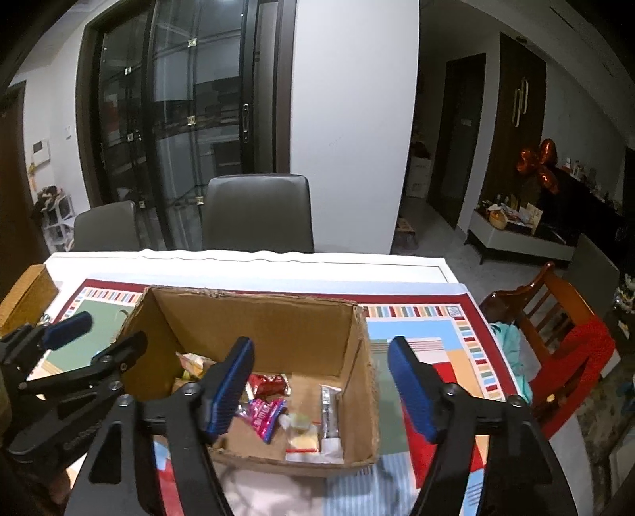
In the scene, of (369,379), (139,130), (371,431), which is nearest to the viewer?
(371,431)

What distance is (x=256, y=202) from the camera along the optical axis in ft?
2.54

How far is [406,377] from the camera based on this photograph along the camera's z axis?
0.09 m

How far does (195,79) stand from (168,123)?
308 millimetres

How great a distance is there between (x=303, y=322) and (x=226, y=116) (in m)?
1.31

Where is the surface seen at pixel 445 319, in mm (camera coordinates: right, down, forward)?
(235, 87, 417)

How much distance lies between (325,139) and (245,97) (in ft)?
1.60

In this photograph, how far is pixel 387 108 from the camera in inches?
37.63

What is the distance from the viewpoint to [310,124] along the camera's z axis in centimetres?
101.6

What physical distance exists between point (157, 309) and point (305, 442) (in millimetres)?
230

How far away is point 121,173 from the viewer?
48.18 inches

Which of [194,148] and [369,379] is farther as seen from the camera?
[194,148]

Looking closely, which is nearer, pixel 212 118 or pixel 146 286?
pixel 146 286

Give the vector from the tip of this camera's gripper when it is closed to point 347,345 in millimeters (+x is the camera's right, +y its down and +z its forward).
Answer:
(28, 44, 135)

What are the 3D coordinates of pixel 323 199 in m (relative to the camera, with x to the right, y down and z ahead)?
(0.011, -0.389, 1.260)

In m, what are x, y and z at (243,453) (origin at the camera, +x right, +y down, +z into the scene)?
(-0.091, 0.211, 0.220)

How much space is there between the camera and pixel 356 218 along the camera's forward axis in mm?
1323

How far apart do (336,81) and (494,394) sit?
1254 millimetres

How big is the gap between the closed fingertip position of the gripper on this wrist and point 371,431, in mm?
76

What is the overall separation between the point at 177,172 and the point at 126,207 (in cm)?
79.5

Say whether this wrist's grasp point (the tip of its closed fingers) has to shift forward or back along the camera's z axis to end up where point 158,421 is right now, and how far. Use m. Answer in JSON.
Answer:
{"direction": "back", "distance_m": 0.073}

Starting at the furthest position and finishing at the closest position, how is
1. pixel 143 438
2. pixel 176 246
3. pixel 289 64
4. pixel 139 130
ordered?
1. pixel 176 246
2. pixel 139 130
3. pixel 289 64
4. pixel 143 438

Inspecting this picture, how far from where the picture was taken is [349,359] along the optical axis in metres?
0.25

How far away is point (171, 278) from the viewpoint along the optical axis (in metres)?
0.48

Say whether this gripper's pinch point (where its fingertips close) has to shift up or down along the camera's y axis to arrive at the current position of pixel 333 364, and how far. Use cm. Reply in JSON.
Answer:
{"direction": "down", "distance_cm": 7.8}

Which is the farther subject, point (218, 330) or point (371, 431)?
point (218, 330)

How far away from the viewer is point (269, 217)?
2.568 feet
